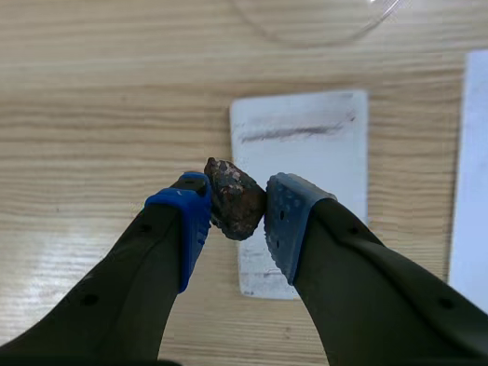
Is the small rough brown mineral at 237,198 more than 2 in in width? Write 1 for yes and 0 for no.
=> 0
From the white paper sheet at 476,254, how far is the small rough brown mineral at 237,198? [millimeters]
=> Approx. 128 mm.
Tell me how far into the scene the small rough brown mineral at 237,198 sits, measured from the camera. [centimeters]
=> Approx. 13.1 cm.
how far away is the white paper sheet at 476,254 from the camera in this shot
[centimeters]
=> Approx. 17.3 cm.
